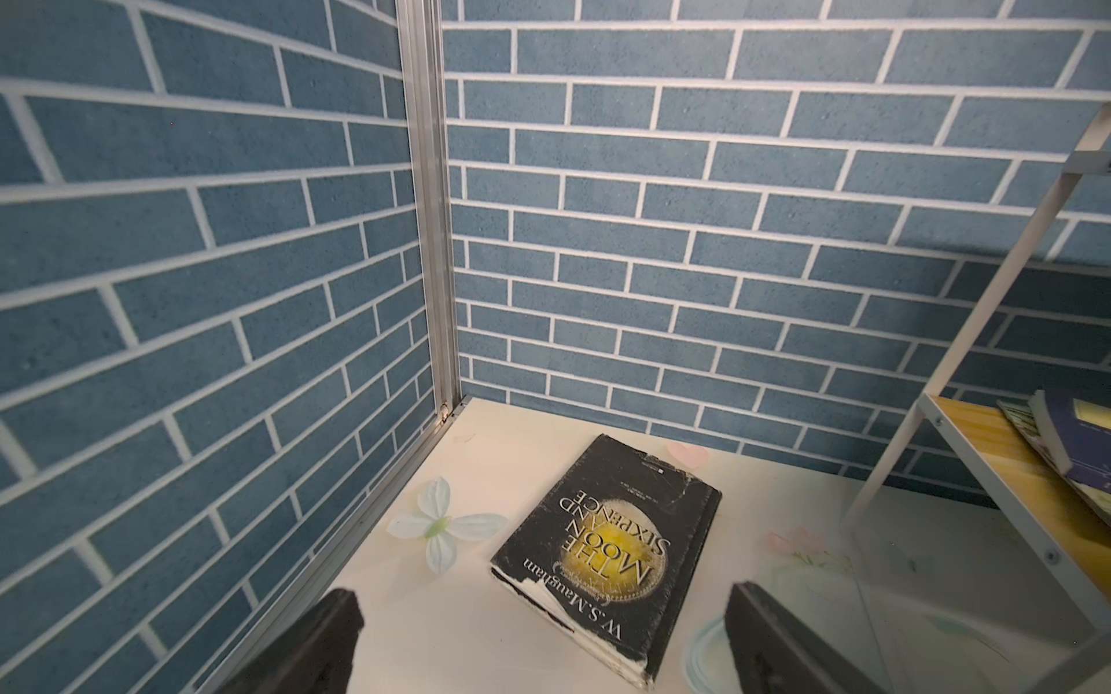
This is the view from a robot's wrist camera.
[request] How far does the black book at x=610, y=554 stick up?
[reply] Its top is 0.9 inches up.
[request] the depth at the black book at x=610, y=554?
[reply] About 14.1 inches from the camera.
